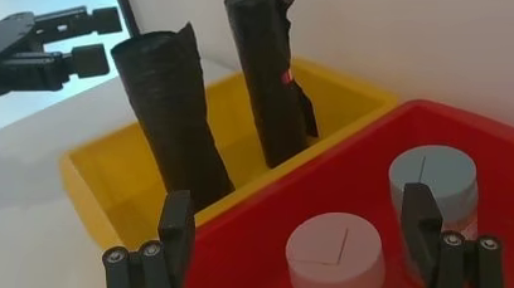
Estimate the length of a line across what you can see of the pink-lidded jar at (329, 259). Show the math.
Physical size: about 4.8 cm
Opposite edges: (286, 259), (383, 259)
Apparent size = 383 - 286 = 97 px
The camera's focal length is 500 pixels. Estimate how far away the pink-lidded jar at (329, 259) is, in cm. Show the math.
Depth = focal length * physical size / apparent size = 500 * 4.8 / 97 = 24.7 cm
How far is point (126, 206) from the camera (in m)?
0.453
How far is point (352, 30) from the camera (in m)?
0.464
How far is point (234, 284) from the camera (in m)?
0.324
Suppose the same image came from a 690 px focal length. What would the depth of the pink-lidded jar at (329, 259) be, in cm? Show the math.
Depth = focal length * physical size / apparent size = 690 * 4.8 / 97 = 34.1 cm
